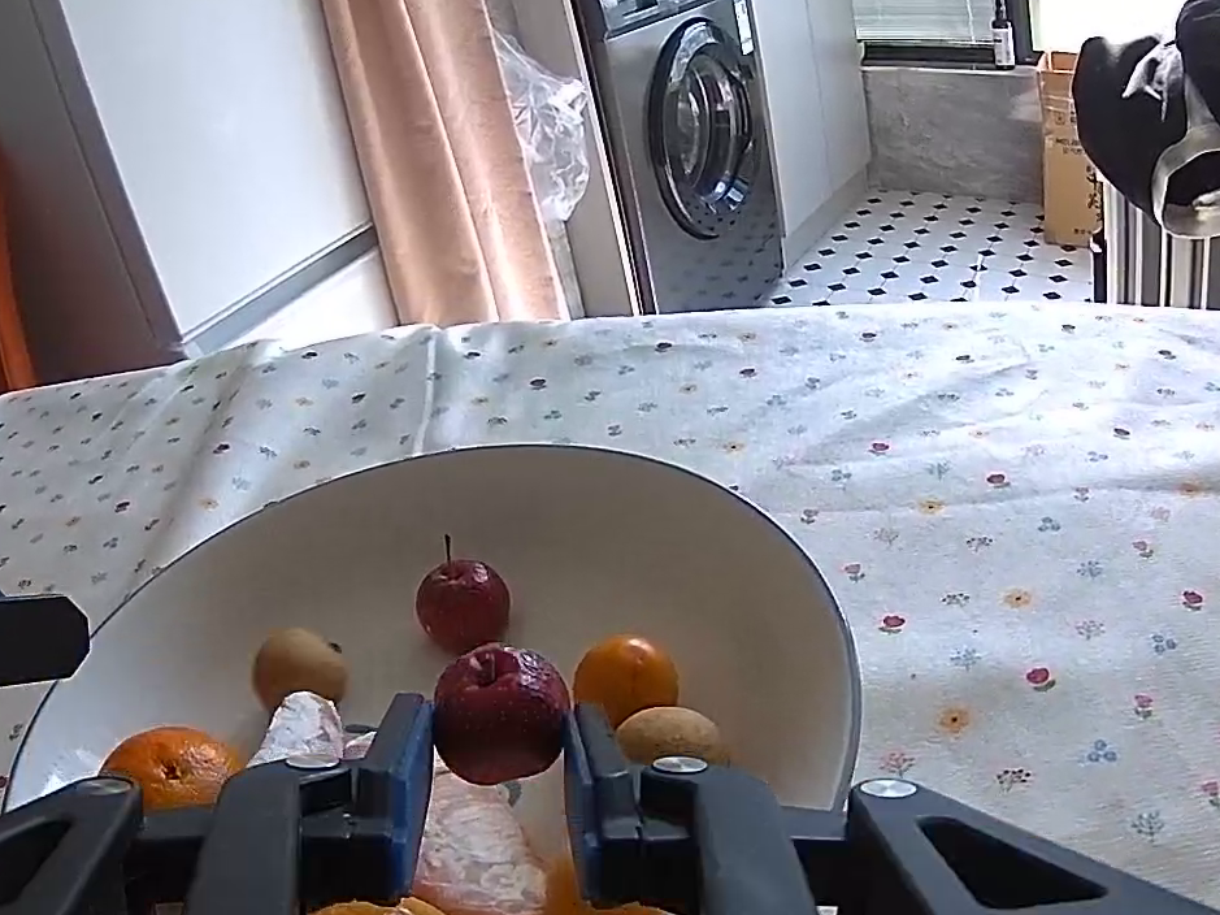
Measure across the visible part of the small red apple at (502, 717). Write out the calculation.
Real size ≈ 2.0 cm
Opposite edges: (502, 645), (502, 781)
Apparent size = 781 - 645 = 136 px
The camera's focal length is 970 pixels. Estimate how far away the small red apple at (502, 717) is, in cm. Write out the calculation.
Distance from the camera = focal length * real size / apparent size = 970 * 2.0 / 136 = 14.3 cm
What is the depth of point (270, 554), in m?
0.295
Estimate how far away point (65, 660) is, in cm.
18.9
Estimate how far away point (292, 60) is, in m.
1.086
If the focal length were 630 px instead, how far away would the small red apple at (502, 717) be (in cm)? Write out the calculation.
Distance from the camera = focal length * real size / apparent size = 630 * 2.0 / 136 = 9.3 cm
